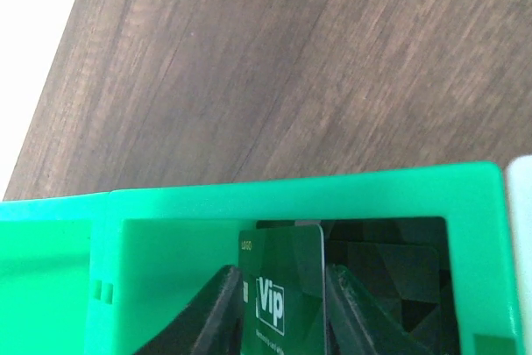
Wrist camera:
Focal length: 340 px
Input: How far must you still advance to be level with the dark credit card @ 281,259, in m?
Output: The fingertips would draw even with the dark credit card @ 281,259 after a forward move of 0.023 metres.
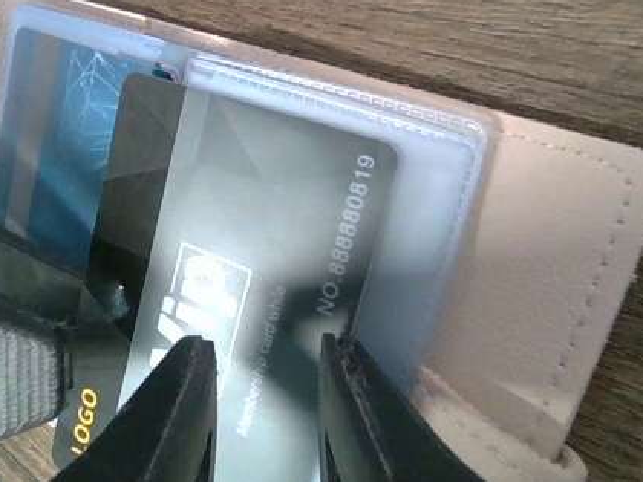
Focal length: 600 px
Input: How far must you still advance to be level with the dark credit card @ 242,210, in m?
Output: The fingertips would draw even with the dark credit card @ 242,210 after a forward move of 0.018 metres.
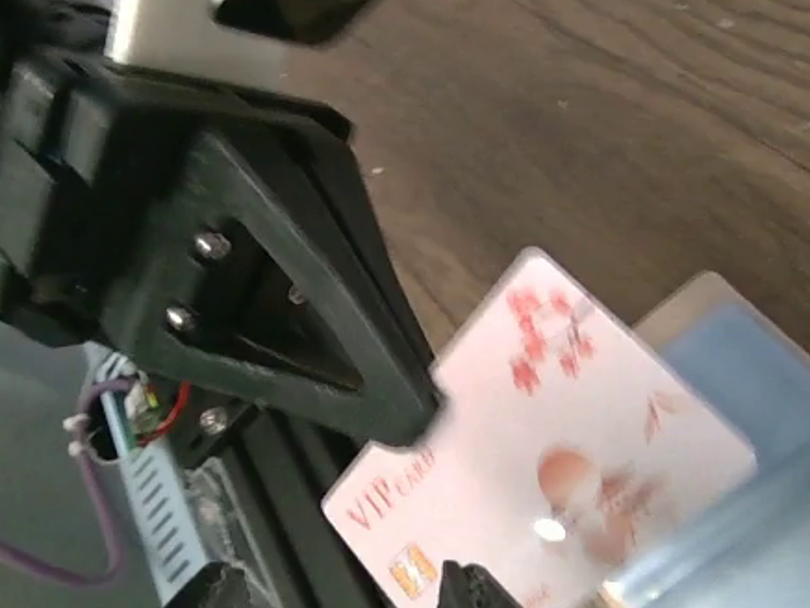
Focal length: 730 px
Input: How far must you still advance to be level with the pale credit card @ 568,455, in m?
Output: The fingertips would draw even with the pale credit card @ 568,455 after a forward move of 0.045 metres.
